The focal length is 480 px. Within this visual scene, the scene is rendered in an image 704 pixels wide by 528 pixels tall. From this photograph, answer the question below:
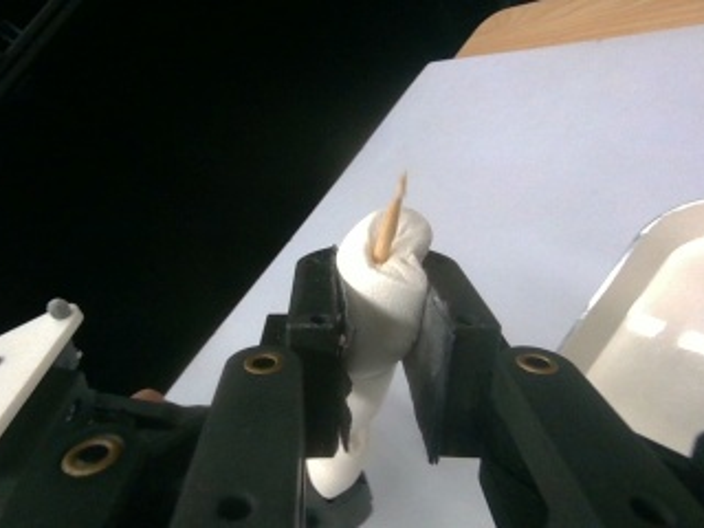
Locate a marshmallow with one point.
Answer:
(388, 273)

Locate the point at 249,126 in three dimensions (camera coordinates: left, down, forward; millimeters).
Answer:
(202, -271, 931)

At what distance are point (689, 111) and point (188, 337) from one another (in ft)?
3.199

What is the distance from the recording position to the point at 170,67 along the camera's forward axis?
84.6cm

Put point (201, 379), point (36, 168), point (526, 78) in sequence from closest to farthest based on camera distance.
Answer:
point (526, 78)
point (201, 379)
point (36, 168)

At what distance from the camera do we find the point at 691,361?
20.4 cm

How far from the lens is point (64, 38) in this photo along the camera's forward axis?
780mm

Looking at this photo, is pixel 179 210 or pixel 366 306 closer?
pixel 366 306

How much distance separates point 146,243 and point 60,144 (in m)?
0.233

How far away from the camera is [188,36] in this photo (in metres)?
0.841

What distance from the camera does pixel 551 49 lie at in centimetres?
39.9

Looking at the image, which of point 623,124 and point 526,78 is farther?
point 526,78

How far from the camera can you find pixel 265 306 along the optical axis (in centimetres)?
46.0

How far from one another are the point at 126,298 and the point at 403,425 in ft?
2.761

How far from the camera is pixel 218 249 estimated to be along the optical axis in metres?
0.994

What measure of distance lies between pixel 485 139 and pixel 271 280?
23.8cm

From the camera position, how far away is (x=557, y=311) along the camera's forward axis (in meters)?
0.258

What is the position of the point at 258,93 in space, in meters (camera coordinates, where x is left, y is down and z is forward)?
(0.182, -0.330, 0.916)
